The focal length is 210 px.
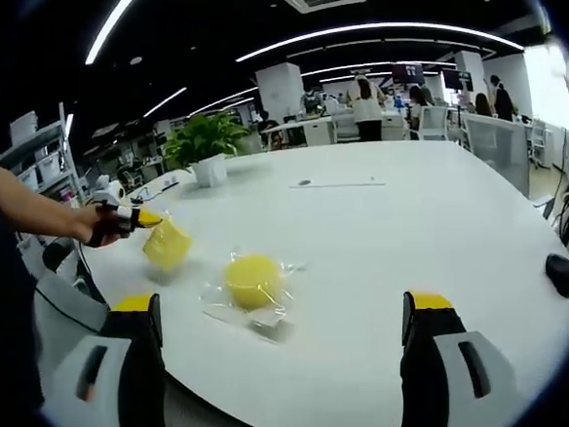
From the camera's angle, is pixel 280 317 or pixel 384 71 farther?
pixel 384 71

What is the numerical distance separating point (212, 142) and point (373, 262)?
0.737 m

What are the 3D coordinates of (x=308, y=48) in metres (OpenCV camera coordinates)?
(0.601, -4.018, 3.791)

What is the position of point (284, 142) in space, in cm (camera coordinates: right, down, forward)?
(-0.8, -145.7, 406.6)

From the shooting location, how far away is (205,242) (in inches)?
17.80

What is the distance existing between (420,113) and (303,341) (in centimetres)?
264.7

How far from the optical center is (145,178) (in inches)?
192.25

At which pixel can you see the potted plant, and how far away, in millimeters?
(206, 141), 755 millimeters

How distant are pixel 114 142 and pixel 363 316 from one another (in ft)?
22.938

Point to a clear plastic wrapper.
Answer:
(251, 312)

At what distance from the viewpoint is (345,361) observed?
0.169m

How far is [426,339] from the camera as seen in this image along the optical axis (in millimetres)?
56

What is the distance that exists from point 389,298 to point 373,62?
21.591 ft

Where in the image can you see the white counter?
[436, 228]

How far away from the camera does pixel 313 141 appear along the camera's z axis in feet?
10.084

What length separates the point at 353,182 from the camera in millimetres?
562

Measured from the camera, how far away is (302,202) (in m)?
0.528

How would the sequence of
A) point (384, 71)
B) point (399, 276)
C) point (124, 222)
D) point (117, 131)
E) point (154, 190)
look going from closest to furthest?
1. point (399, 276)
2. point (124, 222)
3. point (154, 190)
4. point (117, 131)
5. point (384, 71)

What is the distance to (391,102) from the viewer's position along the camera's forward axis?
374.5 cm

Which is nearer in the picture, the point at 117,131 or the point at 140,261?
the point at 140,261

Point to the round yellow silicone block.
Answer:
(252,280)
